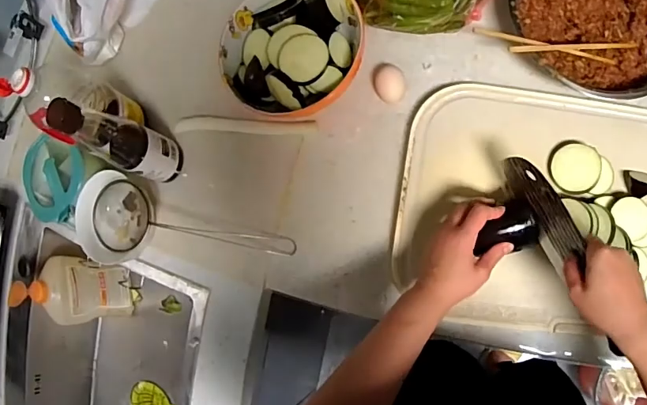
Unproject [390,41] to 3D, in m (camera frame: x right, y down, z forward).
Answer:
(0.093, -0.236, 0.683)

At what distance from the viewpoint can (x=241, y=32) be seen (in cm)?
65.8

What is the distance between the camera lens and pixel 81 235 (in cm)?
67.8

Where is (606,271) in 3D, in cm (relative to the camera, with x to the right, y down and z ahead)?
(25.1, 6.9, 38.4)

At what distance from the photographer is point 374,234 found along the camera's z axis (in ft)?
2.128

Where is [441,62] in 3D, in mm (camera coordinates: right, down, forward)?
(162, -196, 649)

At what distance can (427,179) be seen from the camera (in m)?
0.616

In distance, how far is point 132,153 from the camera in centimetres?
66.4

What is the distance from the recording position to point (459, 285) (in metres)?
0.494

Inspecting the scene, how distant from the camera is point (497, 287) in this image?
1.879 ft

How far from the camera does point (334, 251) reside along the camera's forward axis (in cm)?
65.9

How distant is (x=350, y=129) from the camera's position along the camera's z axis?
67.4 centimetres
